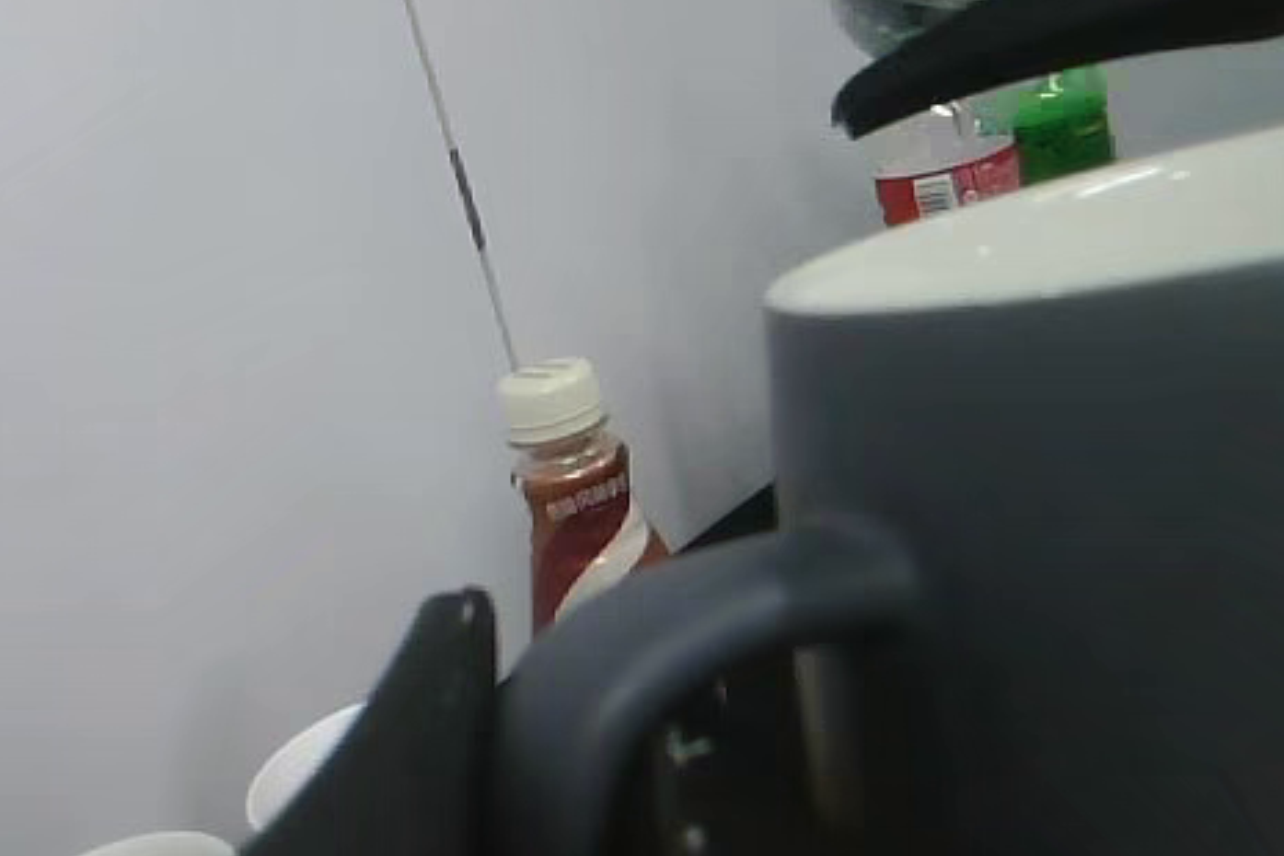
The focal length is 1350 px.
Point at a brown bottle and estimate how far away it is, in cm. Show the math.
Position in the image: (572, 503)
Edge pixels: (524, 500), (633, 484)
Size in pixels = √((633 - 524)² + (500 - 484)²) = 110 px
Physical size ≈ 3.5 cm
Distance from the camera = focal length × physical size / size in pixels = 1350 × 3.5 / 110 = 43.0 cm
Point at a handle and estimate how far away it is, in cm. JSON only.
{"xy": [719, 642], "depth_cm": 9.1}
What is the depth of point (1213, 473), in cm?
8.0
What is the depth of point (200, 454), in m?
0.511
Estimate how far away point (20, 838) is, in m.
0.461
